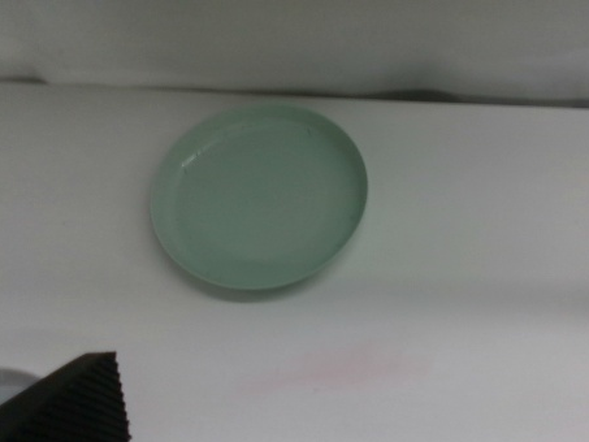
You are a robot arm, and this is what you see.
Q: Before I pick it up, is the green bowl wider than 40 cm?
A: No
Q: Depth to the green bowl, please. Give it in centimetres.
A: 53.5 cm
